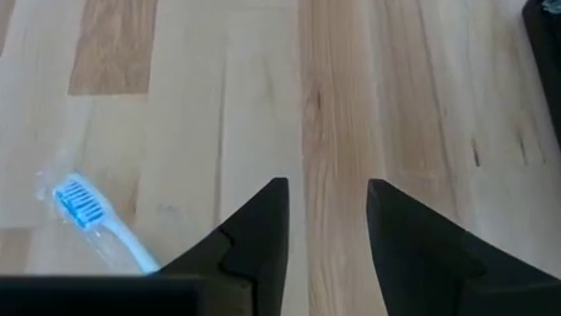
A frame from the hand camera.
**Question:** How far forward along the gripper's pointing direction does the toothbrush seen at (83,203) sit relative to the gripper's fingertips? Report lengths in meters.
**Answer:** 0.072

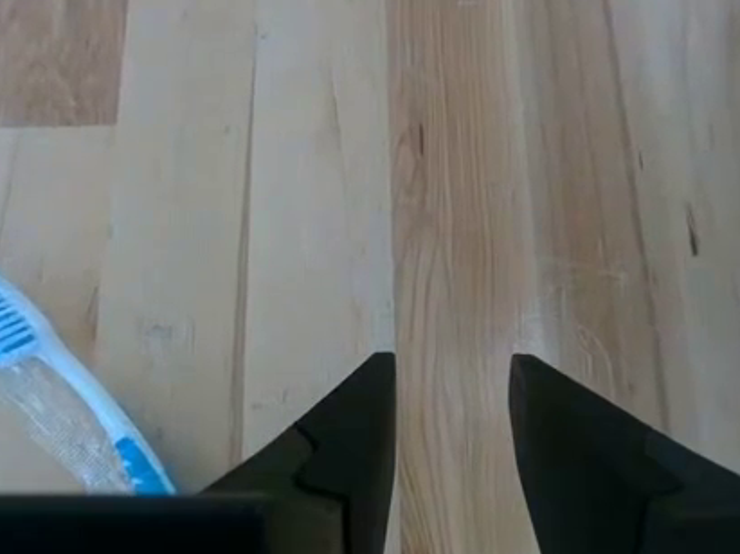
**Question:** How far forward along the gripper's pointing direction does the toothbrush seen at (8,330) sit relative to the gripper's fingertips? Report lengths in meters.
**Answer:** 0.045

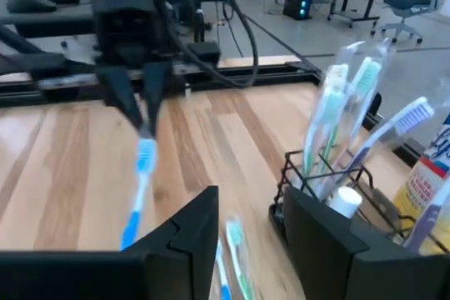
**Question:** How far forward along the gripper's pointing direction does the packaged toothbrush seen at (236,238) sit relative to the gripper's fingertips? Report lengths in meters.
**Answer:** 0.161

